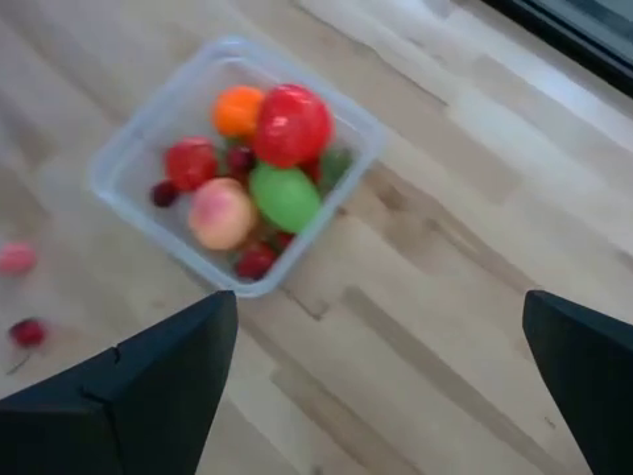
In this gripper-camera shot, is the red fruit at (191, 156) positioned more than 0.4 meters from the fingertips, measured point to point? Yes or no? No.
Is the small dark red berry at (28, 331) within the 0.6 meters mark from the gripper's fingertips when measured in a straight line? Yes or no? Yes.
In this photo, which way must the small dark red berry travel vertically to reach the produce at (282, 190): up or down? up
